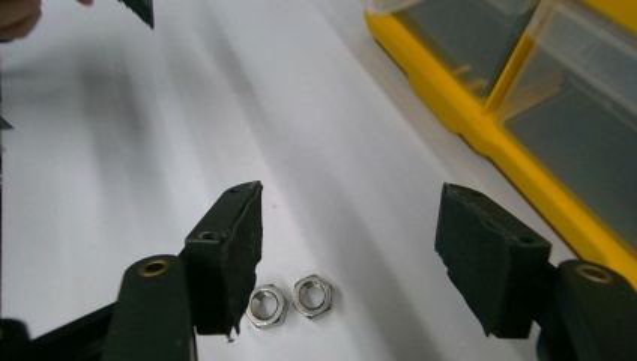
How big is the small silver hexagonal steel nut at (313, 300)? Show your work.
True size ≈ 2.3 cm
Edge pixels: (313, 276), (313, 319)
Apparent size = 319 - 276 = 43 px
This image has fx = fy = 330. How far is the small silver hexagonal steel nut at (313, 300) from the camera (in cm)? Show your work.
Depth = focal length * true size / apparent size = 330 * 2.3 / 43 = 17.7 cm
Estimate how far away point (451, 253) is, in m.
0.094
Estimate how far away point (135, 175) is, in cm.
24.0
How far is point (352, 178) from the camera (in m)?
0.224
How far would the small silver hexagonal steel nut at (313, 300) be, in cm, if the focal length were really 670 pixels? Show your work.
Depth = focal length * true size / apparent size = 670 * 2.3 / 43 = 35.8 cm
